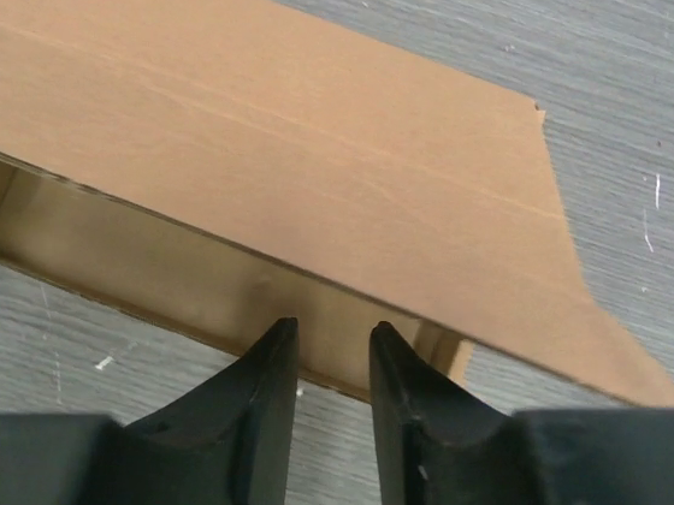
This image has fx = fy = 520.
As far as I can tell, the surface at (74, 364) is 20.5 centimeters from the camera.
In this image, the depth of the surface at (497, 41) is roughly 25.4 centimeters.
The camera sees the surface at (220, 397) at a depth of 8.9 centimeters.
